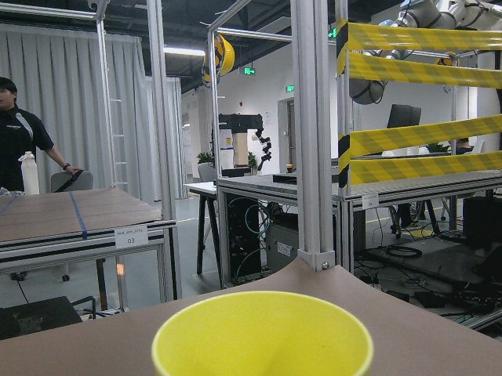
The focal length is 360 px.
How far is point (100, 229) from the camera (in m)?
0.924
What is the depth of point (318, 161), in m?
0.474
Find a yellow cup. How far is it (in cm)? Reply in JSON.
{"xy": [319, 333], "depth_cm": 17.6}
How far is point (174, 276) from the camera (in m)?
1.020
